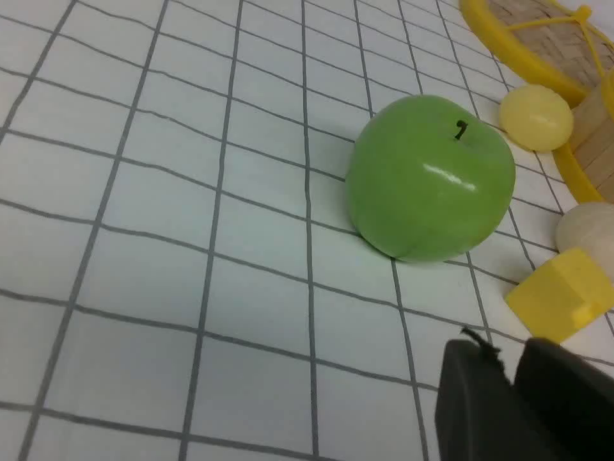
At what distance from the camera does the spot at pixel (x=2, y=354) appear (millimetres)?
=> Looks like 179 millimetres.
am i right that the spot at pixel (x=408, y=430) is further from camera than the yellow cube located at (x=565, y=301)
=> No.
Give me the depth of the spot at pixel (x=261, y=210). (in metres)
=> Looks like 0.274 metres.
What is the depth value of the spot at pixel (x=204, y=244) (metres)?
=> About 0.245 metres from the camera.
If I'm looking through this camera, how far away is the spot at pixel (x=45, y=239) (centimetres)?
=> 21.3 centimetres from the camera.
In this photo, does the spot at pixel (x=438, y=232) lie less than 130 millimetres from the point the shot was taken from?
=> No.
